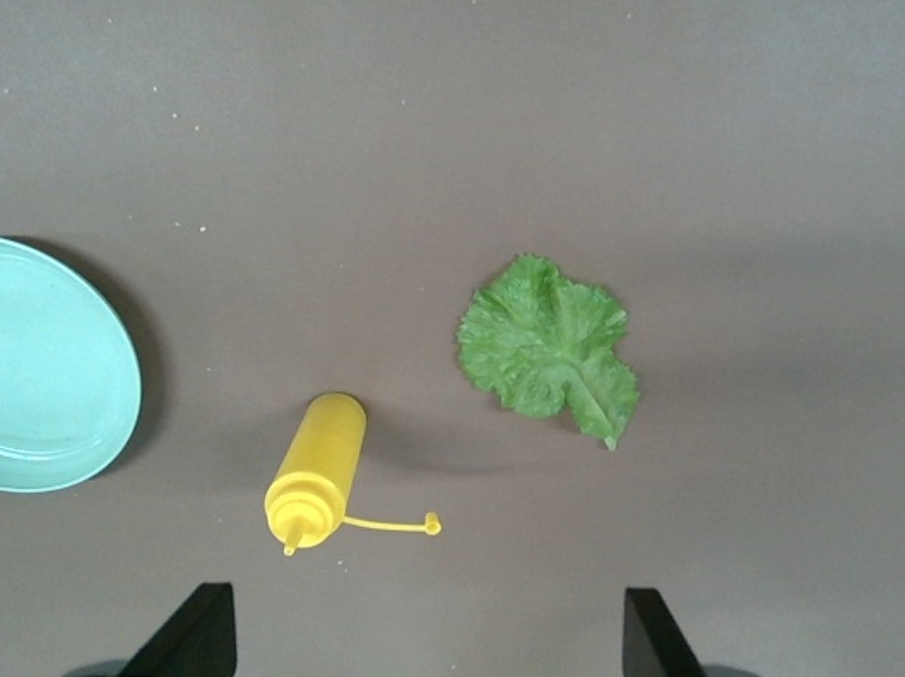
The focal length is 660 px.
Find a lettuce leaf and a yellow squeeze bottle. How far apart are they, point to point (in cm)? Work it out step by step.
Lettuce leaf: pixel (544, 351), depth ≈ 49.7 cm
Yellow squeeze bottle: pixel (319, 470), depth ≈ 39.7 cm
Offset in the image plane ≈ 16.3 cm
Depth offset = 49.7 - 39.7 = 10.0 cm
Distance = √(offset in the image plane² + depth offset²) = √(16.3² + 10.0²) = 19.1 cm
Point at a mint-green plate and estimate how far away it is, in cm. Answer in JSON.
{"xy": [23, 368], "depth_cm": 49.8}
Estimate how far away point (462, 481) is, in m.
0.548
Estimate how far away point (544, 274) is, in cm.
48.5
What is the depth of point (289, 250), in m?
0.479
